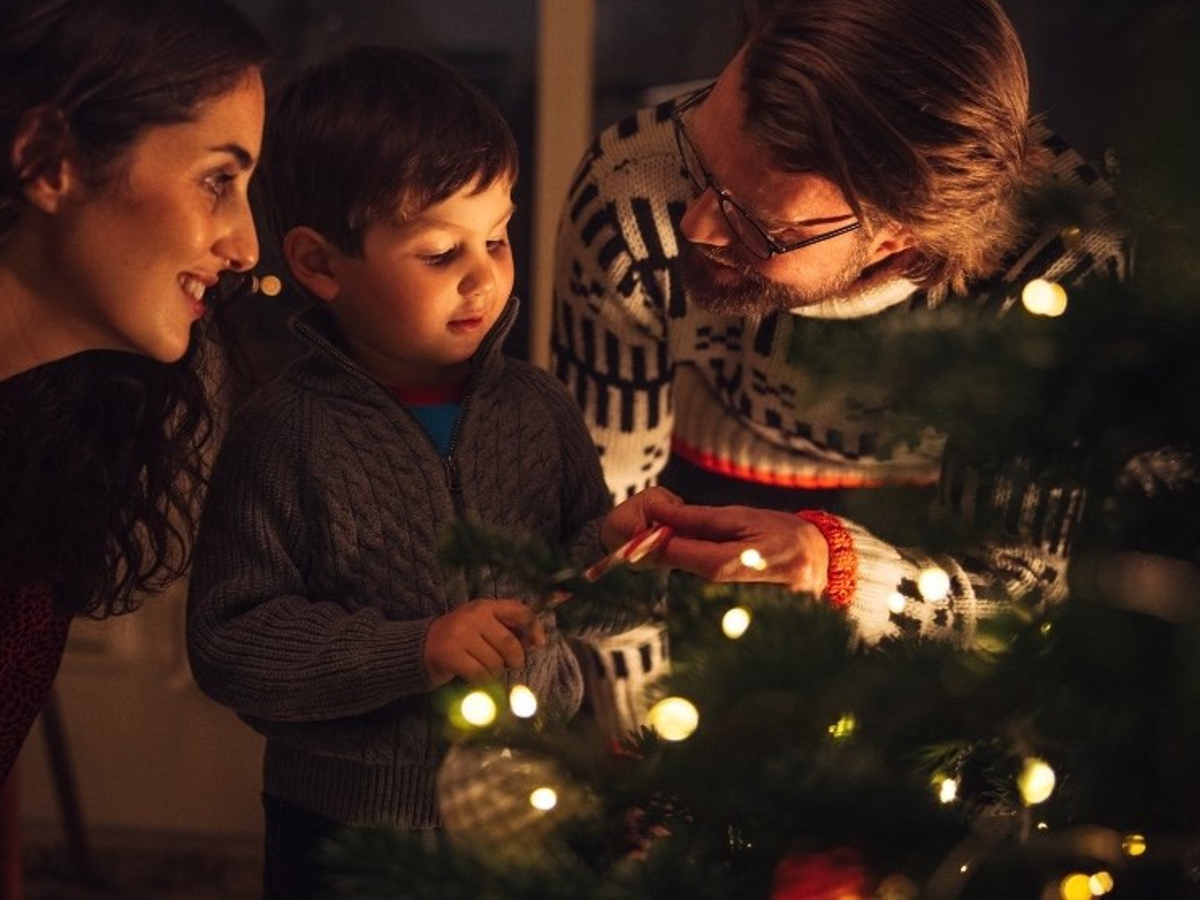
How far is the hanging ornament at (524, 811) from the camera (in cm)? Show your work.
Edges: (438, 803), (593, 804)
Physical span ~ 8.4 cm
Span in pixels = sqrt((593 - 438)**2 + (804 - 803)**2) = 155 px
Focal length ~ 1460 px
Distance from the camera = focal length * physical span / span in pixels = 1460 * 8.4 / 155 = 79.1 cm
